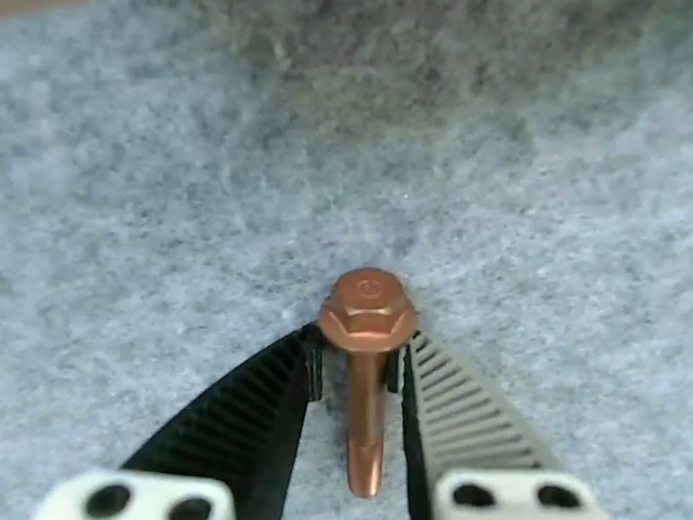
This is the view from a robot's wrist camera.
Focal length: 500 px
From the camera, the copper bolt at (367, 372) is more distant than the surface at (130, 223) by 2.0 cm.
From the camera, the surface at (619, 252) is more distant than the surface at (440, 43) by 2.4 cm.
The camera sees the surface at (69, 149) at a depth of 8.0 cm.
The surface at (413, 307) appears at a camera distance of 10.0 cm.
The camera sees the surface at (138, 11) at a depth of 6.9 cm.
